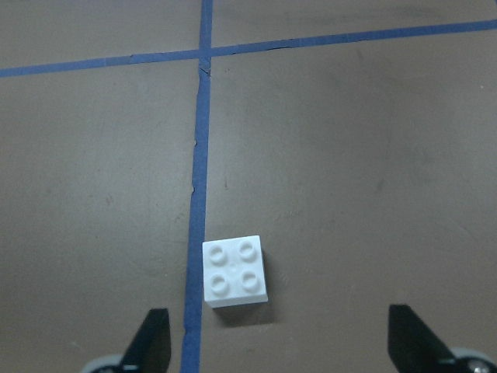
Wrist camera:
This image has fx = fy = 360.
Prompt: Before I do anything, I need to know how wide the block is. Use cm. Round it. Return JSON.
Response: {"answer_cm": 3}

